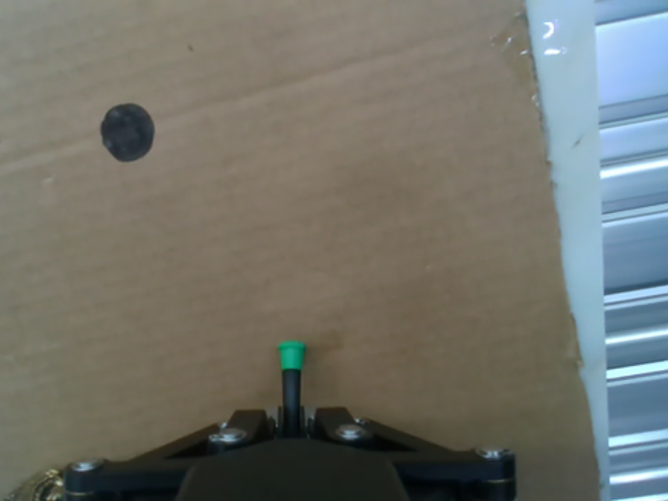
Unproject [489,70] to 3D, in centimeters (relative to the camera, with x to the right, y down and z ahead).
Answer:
(5.8, -6.8, 24.1)

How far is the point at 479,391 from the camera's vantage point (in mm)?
292

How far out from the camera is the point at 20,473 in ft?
1.00

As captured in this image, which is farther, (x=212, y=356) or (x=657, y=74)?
(x=212, y=356)

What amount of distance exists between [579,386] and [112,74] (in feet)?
0.80

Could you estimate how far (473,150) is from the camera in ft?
0.82

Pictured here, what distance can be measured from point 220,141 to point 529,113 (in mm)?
121

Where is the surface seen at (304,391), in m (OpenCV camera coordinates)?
(-0.014, 0.065, 0.288)

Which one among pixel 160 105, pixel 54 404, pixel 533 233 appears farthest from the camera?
pixel 54 404

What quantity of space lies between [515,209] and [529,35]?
0.07 m

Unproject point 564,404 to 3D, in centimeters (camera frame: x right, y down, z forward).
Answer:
(10.6, 7.1, 29.8)

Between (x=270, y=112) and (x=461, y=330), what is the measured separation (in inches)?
4.95

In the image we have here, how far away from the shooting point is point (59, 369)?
0.28 metres

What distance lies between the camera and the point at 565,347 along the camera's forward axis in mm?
287

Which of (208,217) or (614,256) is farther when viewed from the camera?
(614,256)

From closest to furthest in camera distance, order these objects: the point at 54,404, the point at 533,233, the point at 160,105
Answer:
the point at 160,105, the point at 533,233, the point at 54,404

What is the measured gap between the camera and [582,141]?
0.26 metres

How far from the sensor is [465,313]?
10.92 inches

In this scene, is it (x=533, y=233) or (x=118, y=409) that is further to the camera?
(x=118, y=409)

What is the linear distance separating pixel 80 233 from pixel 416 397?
16.5 centimetres

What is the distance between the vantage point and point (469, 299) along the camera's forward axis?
275mm

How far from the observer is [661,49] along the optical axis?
0.25m

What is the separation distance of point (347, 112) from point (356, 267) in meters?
0.07
